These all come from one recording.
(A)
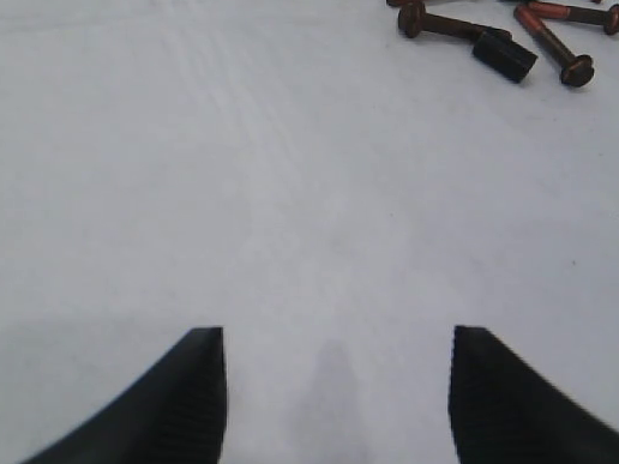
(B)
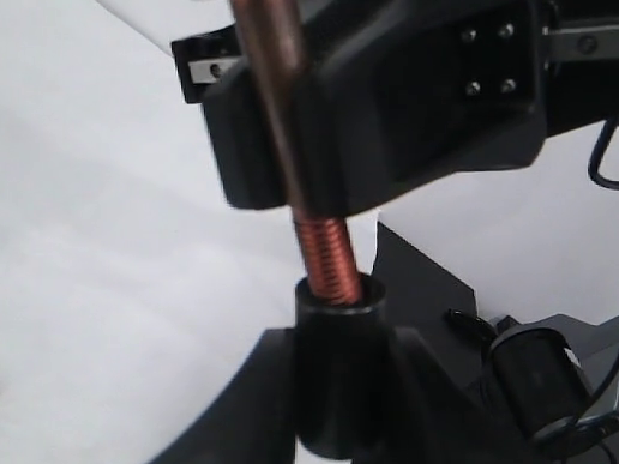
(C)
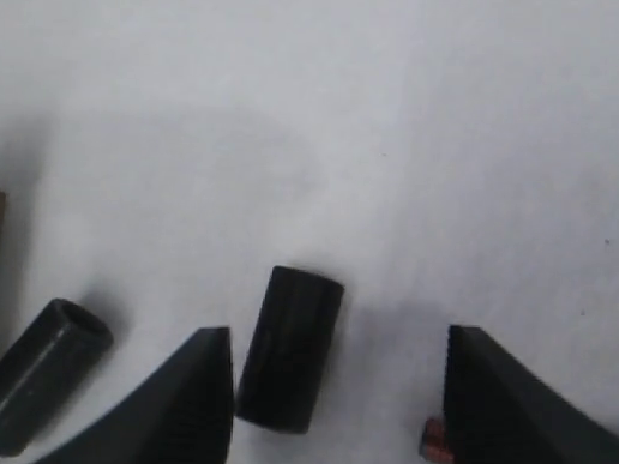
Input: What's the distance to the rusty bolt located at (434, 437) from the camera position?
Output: Maybe 12.8cm.
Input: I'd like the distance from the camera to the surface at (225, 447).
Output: Estimated at 11.5cm.
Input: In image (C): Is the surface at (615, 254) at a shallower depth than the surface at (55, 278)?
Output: yep
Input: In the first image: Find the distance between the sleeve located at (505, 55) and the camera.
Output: Approximately 31.6cm.
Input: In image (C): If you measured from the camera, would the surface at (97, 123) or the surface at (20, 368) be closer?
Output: The surface at (20, 368) is the nearer one.
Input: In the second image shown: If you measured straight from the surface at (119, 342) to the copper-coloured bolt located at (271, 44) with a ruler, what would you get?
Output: ~38.1cm
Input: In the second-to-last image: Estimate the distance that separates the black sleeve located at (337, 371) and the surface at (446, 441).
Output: My estimate is 3.2cm.
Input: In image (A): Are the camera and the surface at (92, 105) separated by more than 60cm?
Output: nope
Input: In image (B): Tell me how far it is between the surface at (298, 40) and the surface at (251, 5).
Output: Best guess: 0.9cm.
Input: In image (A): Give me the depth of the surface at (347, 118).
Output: About 28.0cm from the camera.
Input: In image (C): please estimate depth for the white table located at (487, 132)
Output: Roughly 14.4cm.
